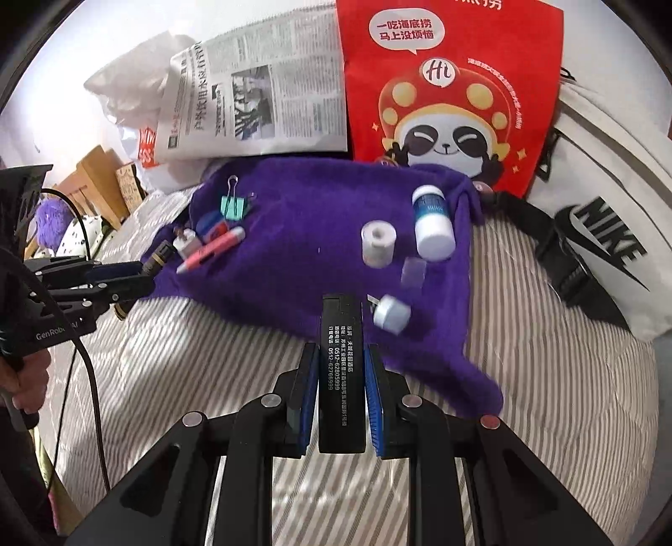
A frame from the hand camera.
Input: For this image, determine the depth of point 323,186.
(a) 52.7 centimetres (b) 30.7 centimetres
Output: (b)
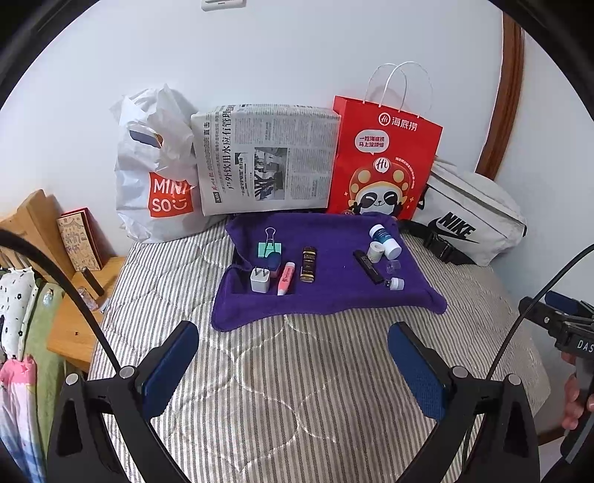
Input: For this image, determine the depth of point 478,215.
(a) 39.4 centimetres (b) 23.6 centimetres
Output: (a)
